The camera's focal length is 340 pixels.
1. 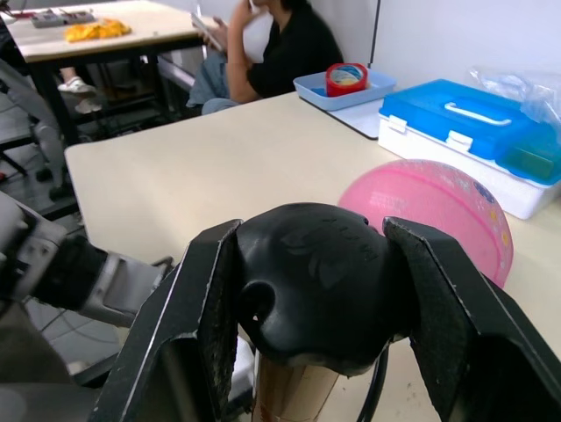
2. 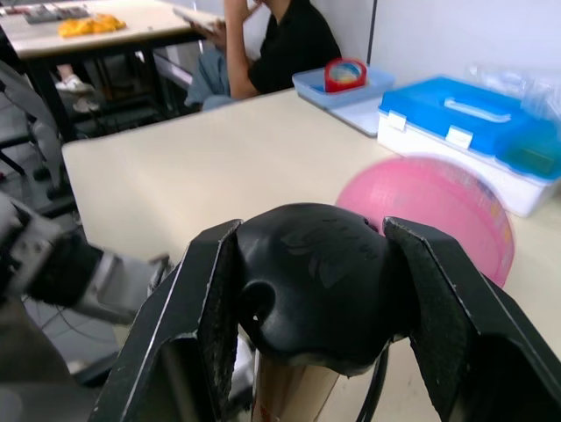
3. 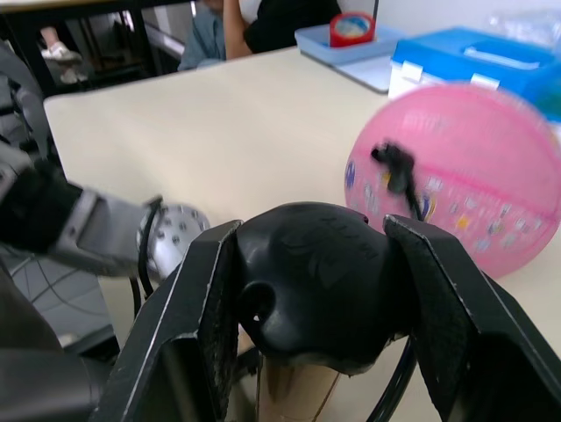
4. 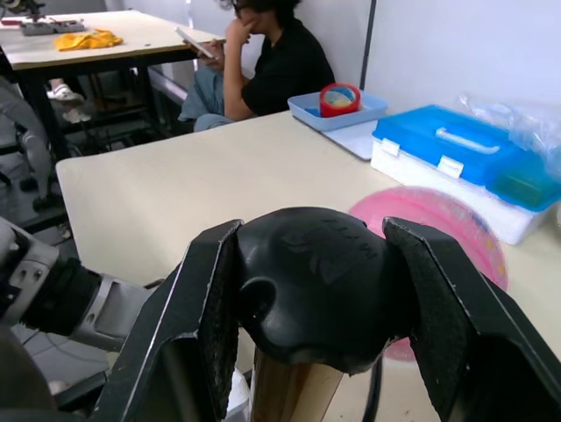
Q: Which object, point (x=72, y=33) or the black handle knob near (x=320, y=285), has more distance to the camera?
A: Point (x=72, y=33).
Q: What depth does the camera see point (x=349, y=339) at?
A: 6.8cm.
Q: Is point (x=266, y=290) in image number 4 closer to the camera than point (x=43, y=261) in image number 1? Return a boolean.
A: True
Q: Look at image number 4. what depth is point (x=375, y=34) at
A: 98.3cm.
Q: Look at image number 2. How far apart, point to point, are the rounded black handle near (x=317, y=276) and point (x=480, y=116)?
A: 60.0cm.
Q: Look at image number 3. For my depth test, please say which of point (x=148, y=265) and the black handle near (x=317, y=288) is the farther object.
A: Point (x=148, y=265).
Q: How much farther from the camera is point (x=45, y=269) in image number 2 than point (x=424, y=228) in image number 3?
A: 19.2cm.
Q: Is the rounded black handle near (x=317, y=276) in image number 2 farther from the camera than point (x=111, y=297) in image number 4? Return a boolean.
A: False
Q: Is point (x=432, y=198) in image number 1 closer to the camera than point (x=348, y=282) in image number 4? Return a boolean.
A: False
